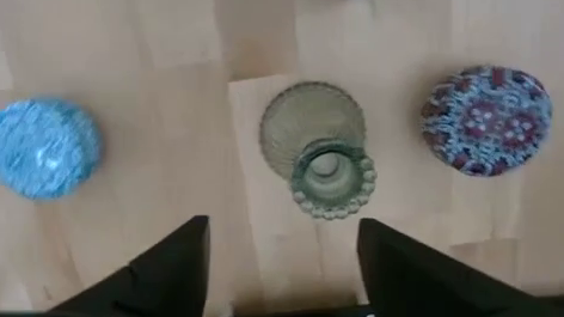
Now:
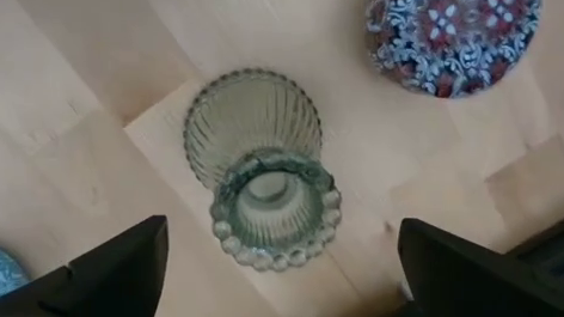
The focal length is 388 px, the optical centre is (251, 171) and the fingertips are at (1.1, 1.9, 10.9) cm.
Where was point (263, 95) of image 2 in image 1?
[339, 108]
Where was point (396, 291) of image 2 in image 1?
[351, 295]
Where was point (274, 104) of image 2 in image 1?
[344, 117]
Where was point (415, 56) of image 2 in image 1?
[452, 132]
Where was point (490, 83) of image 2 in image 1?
[489, 174]
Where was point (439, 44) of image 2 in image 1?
[471, 133]
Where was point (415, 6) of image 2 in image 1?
[467, 101]
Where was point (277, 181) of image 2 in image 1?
[335, 162]
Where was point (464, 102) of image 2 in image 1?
[466, 178]
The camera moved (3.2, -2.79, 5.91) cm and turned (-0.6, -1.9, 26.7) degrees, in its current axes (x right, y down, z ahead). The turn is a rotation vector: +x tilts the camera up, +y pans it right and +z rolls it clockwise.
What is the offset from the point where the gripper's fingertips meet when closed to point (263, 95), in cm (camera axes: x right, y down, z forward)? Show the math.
In image 1: (339, 108)
Lens distortion: small
Without the rotation = (339, 108) rotated by (0.6, 1.9, -26.7) degrees = (313, 67)
Parallax in x = 313 - 263 = 50 px
Pixels from centre = 313 - 251 = 62 px
Depth = (focal length * move right - pixels from centre * move ahead) / parallax = (388 * 3.2 - 62 * 5.91) / 50 = (1241.6 - 366.42) / 50 = 875.18 / 50 = 17.5 cm
Right of the camera = (x - centre x) * depth / focal length = (263 - 251) * 17.5 / 388 = 0.5 cm
Down from the camera = (y - centre y) * depth / focal length = (95 - 171) * 17.5 / 388 = -3.4 cm
From the fingertips = (right, down, depth) - fingertips = (0.5, -3.4, 17.5) - (1.1, 1.9, 10.9) = (-0.6, -5.3, 6.6) cm
Between the fingers? no
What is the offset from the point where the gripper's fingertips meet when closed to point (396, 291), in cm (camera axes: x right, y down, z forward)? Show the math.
In image 1: (351, 295)
Lens distortion: small
Without the rotation = (351, 295) rotated by (0.6, 1.9, -26.7) degrees = (409, 231)
Parallax in y = 231 - 291 = -60 px
Pixels from centre = 231 - 171 = 60 px
Depth = (focal length * move down - pixels from centre * move ahead) / parallax = (388 * (-2.79) - 60 * 5.91) / (-60) = (-1082.52 - 354.6) / (-60) = -1437.12 / (-60) = 24.0 cm
Right of the camera = (x - centre x) * depth / focal length = (396 - 251) * 24.0 / 388 = 9.0 cm
Down from the camera = (y - centre y) * depth / focal length = (291 - 171) * 24.0 / 388 = 7.4 cm
From the fingertips = (right, down, depth) - fingertips = (9.0, 7.4, 24.0) - (1.1, 1.9, 10.9) = (7.9, 5.5, 13.1) cm
Between the fingers? no
